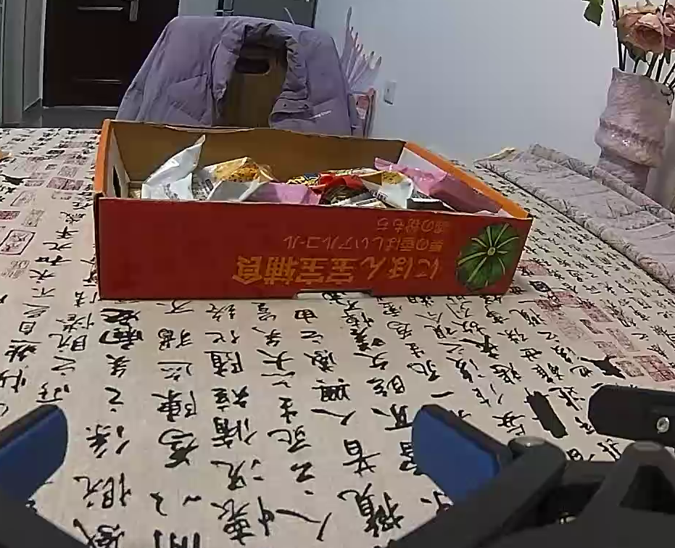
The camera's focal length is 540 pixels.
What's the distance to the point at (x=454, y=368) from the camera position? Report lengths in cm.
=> The point at (x=454, y=368) lies at roughly 33.4 cm from the camera.
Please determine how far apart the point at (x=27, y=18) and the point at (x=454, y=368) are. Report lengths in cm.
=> The straight-line distance between the point at (x=27, y=18) and the point at (x=454, y=368) is 445.2 cm.
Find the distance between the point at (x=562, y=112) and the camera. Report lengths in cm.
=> Looking through the camera, the point at (x=562, y=112) is about 119.4 cm away.
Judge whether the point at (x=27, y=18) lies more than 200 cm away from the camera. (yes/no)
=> Yes.
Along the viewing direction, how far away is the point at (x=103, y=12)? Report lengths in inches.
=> From the lens, the point at (x=103, y=12) is about 157.5 in away.
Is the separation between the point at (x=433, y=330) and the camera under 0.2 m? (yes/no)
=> No.
